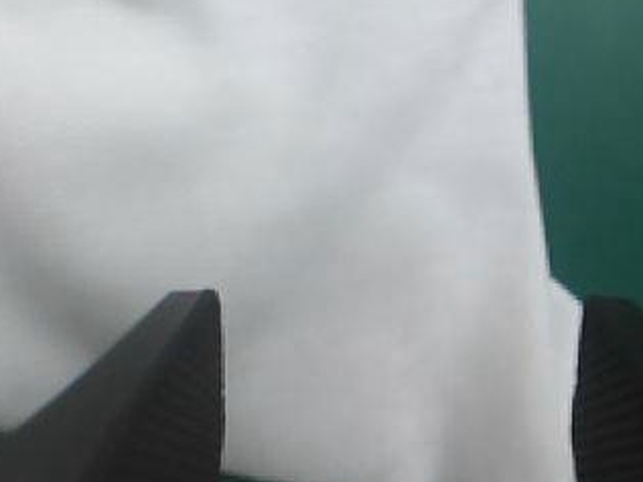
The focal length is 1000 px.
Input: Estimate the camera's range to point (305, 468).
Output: 6.5 inches
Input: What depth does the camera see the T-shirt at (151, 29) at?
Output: 5.2 inches
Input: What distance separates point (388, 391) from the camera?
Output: 6.4 inches
